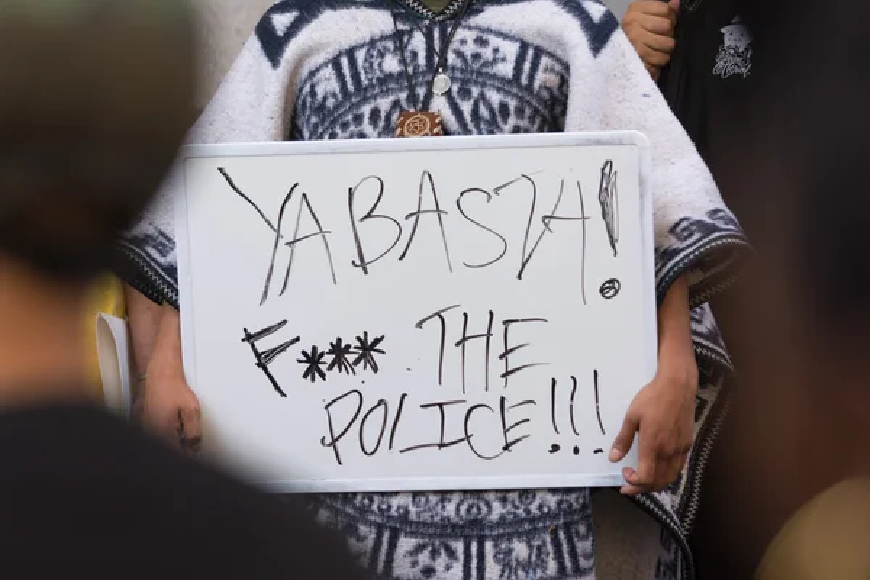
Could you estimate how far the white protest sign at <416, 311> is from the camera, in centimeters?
252.7 cm

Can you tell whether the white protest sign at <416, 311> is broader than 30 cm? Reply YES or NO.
YES

